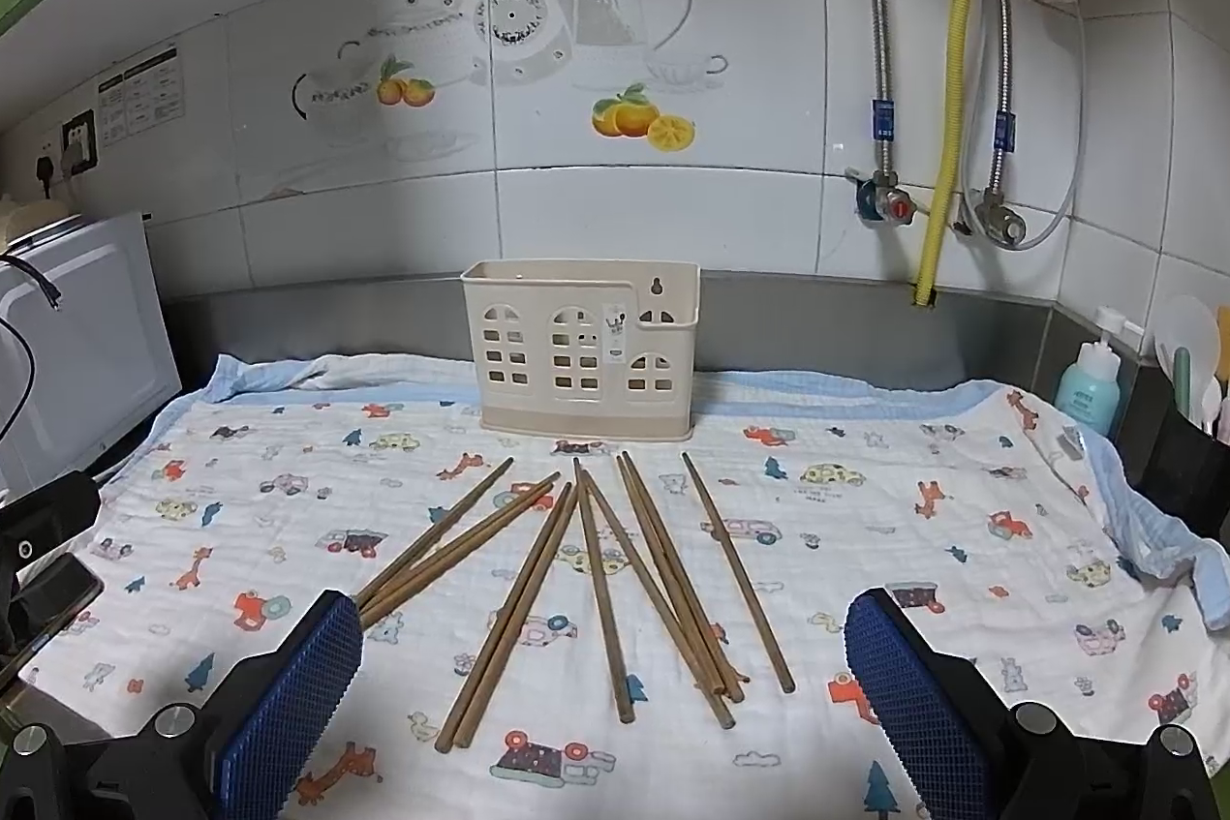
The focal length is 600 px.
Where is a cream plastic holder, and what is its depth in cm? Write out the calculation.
Location: (586, 349)
Edge pixels: (473, 348), (693, 351)
Size in pixels = √((693 − 473)² + (351 − 348)²) = 220 px
Actual size ≈ 18.9 cm
Depth = focal length × actual size / size in pixels = 600 × 18.9 / 220 = 51.5 cm
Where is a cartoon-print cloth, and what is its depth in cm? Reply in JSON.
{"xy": [252, 505], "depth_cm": 43.5}
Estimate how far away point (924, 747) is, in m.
0.074
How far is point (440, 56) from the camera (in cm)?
50.5
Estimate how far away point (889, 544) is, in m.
0.383
